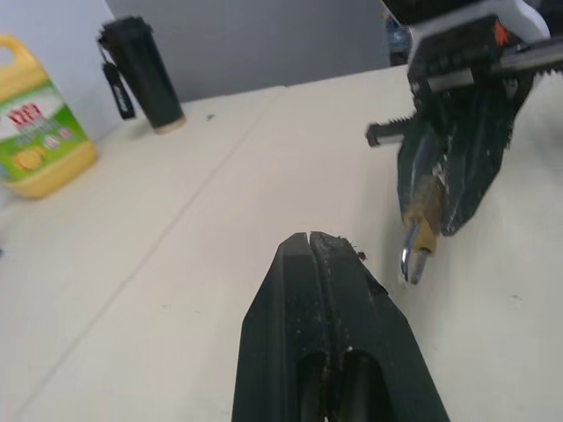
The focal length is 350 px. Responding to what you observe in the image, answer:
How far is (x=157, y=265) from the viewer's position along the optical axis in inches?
12.26

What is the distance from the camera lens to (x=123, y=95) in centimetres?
54.1

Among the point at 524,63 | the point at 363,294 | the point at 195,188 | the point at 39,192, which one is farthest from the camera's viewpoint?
the point at 39,192

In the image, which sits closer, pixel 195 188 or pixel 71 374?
pixel 71 374

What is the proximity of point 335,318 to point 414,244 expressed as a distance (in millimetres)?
63

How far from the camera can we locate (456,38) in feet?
0.488

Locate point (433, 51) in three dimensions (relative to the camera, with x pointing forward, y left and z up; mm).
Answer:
(154, -68, 72)

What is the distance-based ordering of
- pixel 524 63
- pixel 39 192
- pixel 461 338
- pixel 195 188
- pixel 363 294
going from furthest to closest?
1. pixel 39 192
2. pixel 195 188
3. pixel 461 338
4. pixel 524 63
5. pixel 363 294

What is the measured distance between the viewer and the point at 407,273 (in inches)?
4.88

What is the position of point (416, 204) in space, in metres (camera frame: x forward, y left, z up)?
(0.125, -0.049, 0.003)

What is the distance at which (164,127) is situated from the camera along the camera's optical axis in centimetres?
58.6

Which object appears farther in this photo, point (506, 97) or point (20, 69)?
point (20, 69)

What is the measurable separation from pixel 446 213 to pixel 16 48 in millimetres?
587

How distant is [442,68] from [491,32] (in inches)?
0.84

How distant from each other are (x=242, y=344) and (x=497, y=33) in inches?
6.20

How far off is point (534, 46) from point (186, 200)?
12.96 inches

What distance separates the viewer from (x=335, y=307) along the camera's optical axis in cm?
6.3

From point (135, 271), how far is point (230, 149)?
0.210 m

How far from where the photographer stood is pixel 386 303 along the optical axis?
6.7cm

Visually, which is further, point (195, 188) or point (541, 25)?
point (195, 188)

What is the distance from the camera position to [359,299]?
2.60 inches

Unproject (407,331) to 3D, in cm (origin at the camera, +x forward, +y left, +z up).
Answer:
(6.2, -2.3, -2.1)

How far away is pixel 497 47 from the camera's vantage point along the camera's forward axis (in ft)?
0.459
